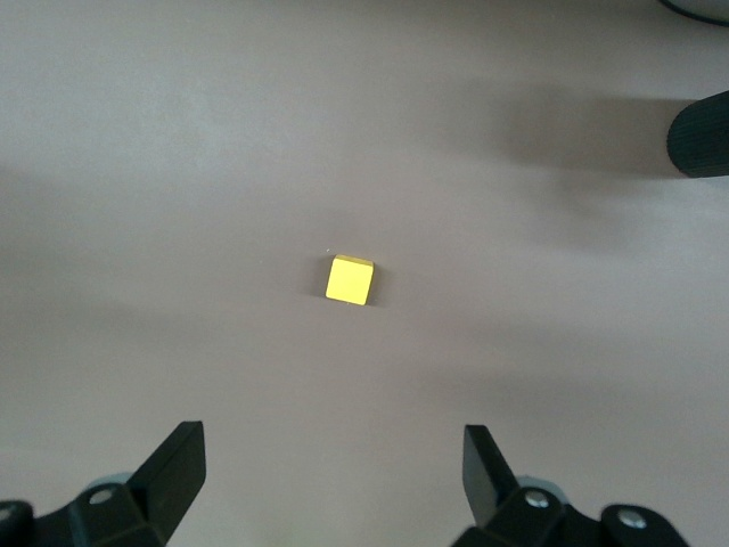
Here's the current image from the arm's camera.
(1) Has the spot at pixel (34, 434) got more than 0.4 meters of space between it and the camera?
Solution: Yes
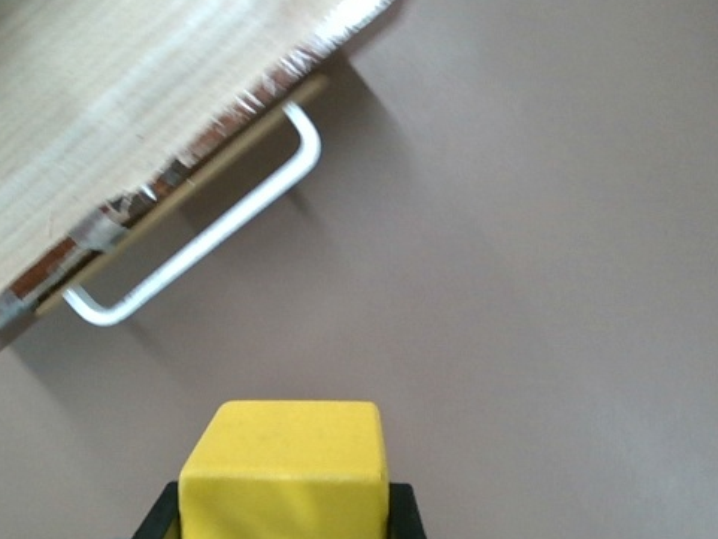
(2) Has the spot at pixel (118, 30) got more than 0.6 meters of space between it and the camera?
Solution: No
